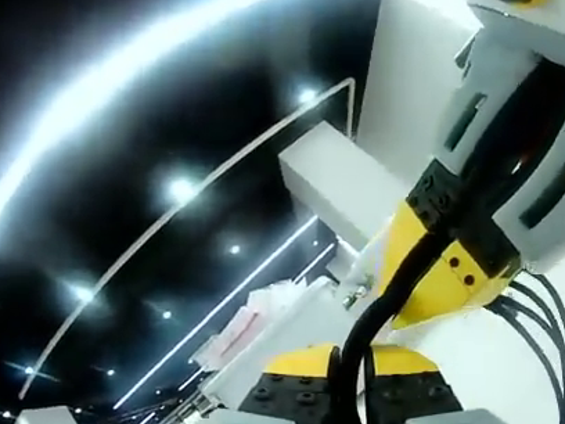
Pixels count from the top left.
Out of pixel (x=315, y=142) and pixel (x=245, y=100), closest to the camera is pixel (x=245, y=100).
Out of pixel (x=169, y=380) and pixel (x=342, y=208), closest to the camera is pixel (x=342, y=208).
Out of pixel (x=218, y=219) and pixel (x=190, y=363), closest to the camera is pixel (x=218, y=219).
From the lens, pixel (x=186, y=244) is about 12.0 ft away.
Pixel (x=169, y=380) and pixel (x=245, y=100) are 17.8 ft apart.
